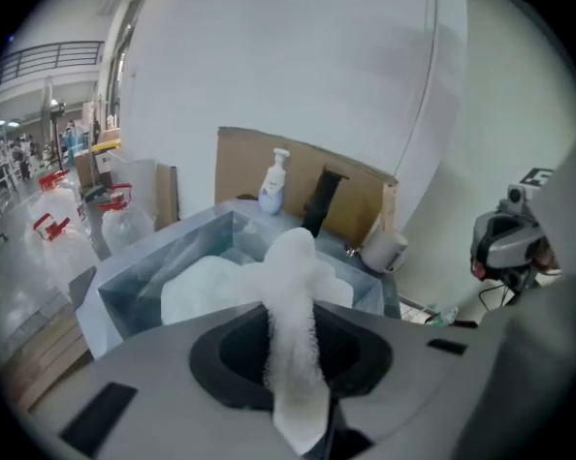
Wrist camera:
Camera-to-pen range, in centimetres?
Not in this picture.
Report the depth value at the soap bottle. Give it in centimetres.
35.7
